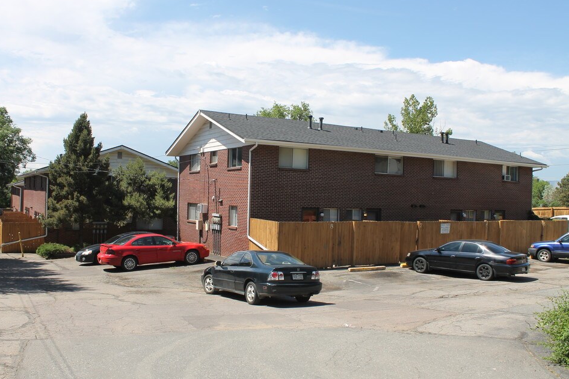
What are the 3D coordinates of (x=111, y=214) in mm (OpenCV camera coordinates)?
(-9925, 1450, 30078)

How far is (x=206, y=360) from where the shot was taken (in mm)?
7798

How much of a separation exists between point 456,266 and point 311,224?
555 centimetres

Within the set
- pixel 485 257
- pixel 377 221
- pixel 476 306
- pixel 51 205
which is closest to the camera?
pixel 476 306

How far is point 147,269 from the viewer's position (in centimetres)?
2223

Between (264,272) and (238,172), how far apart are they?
10874 mm

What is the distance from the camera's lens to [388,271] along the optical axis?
68.8 feet

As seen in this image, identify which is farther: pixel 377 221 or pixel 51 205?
pixel 51 205

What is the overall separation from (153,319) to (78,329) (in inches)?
64.9

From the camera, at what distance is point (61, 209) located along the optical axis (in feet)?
95.5

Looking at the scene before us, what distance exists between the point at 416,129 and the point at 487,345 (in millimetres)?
53612

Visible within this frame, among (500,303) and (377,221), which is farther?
(377,221)

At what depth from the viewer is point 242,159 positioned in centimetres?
2340

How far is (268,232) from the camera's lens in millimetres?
20417

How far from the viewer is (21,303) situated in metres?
13.7

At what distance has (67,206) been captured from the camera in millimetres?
29035

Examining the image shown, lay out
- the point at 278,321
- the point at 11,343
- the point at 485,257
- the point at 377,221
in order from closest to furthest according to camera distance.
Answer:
the point at 11,343
the point at 278,321
the point at 485,257
the point at 377,221

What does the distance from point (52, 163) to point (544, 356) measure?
2823 cm

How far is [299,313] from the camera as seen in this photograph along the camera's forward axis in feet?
40.7

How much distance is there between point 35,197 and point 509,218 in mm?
31754

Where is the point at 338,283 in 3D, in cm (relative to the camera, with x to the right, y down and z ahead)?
(183, 322, 1802)

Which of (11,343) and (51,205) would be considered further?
(51,205)

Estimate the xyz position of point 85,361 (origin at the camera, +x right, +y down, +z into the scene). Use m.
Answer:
(-2.94, 2.54, 7.72)
